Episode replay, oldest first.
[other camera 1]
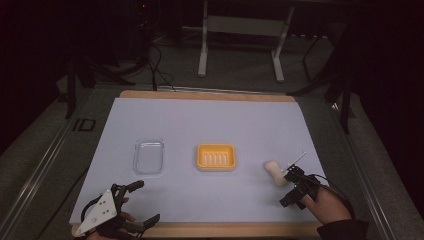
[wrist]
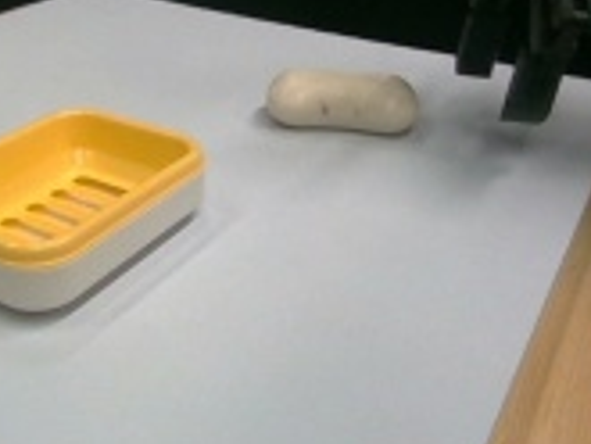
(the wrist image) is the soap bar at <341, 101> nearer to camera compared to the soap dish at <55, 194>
No
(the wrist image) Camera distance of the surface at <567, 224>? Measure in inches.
About 16.4 inches
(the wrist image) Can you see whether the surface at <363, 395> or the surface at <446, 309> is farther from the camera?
The surface at <446, 309>
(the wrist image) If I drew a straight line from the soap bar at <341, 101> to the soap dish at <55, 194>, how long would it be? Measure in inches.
About 7.5 inches
